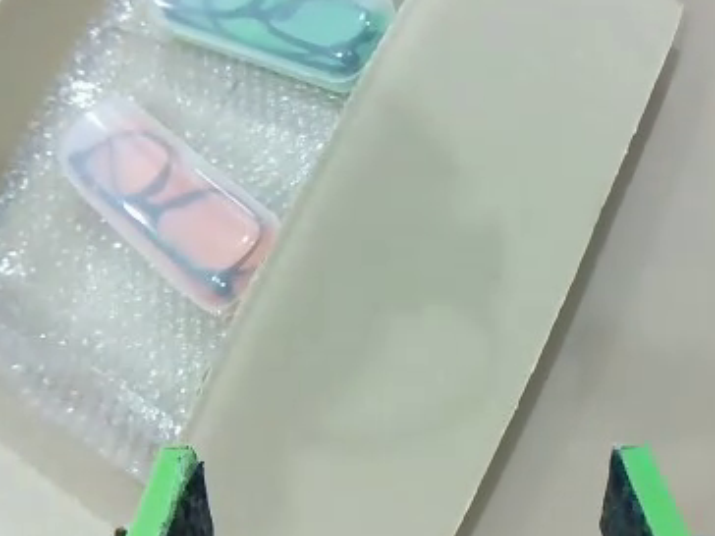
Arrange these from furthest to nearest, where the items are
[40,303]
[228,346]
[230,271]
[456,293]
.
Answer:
1. [40,303]
2. [230,271]
3. [456,293]
4. [228,346]

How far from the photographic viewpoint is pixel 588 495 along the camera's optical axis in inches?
12.07

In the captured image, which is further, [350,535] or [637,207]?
[637,207]

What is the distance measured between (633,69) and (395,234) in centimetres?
14.8

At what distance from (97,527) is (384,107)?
20.4cm

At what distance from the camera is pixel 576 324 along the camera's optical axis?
1.081 ft

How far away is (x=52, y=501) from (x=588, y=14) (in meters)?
0.324

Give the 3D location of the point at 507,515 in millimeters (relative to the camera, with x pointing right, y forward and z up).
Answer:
(68, 314, -116)

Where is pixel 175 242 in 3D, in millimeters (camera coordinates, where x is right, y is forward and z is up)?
(-103, 395, 15)

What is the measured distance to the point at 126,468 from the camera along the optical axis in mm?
319

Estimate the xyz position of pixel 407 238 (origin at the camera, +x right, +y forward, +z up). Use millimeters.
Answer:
(20, 287, 12)

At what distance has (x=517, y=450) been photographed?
32.1 centimetres

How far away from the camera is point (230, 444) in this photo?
269 millimetres

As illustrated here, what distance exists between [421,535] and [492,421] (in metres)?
0.059

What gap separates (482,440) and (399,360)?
0.053 m

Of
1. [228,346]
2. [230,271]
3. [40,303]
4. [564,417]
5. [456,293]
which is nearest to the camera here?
[228,346]

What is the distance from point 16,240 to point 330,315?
0.857 feet

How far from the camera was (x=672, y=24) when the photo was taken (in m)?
0.327

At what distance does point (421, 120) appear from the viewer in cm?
28.8

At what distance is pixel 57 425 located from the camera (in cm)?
33.2

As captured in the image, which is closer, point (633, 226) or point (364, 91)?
point (364, 91)

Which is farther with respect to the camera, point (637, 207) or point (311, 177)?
point (637, 207)

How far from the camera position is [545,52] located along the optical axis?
0.999ft
